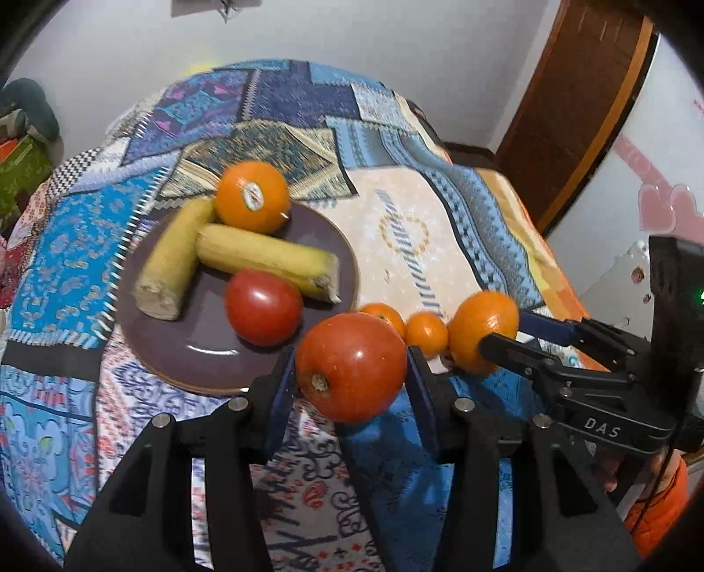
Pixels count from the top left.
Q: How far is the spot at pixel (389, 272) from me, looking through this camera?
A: Roughly 23.4 cm from the viewpoint.
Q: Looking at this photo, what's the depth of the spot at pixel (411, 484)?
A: The depth is 12.6 cm.
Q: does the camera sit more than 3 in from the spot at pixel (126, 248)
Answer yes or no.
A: Yes.
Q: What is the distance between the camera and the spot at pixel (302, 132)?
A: Around 37.8 cm.
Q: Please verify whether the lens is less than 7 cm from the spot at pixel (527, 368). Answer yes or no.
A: No.
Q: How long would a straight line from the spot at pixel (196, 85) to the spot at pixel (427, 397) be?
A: I'd say 62.7 cm.
